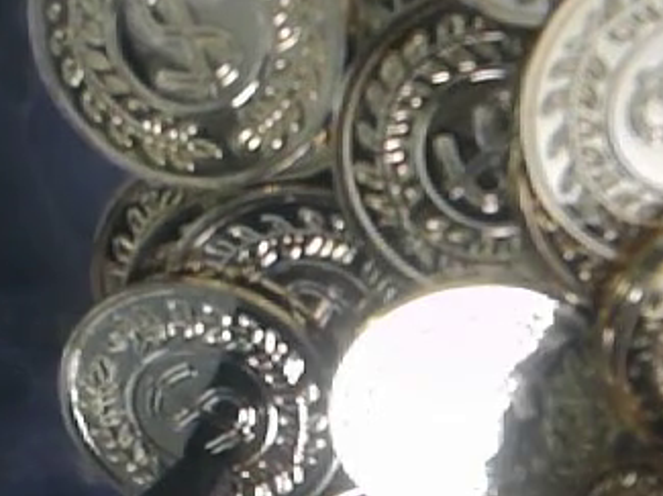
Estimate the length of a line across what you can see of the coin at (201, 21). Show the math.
Physical size: about 3.4 cm
Opposite edges: (28, 13), (344, 28)
Size in pixels = sqrt((344 - 28)^2 + (28 - 13)^2) = 316 px
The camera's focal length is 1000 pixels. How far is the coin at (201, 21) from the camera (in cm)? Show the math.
Depth = focal length * physical size / size in pixels = 1000 * 3.4 / 316 = 10.8 cm
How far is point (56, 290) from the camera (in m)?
0.118
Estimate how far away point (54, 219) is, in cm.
11.6
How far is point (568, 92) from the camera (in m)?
0.100
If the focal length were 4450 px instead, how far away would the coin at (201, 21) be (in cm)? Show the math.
Depth = focal length * physical size / size in pixels = 4450 * 3.4 / 316 = 47.9 cm
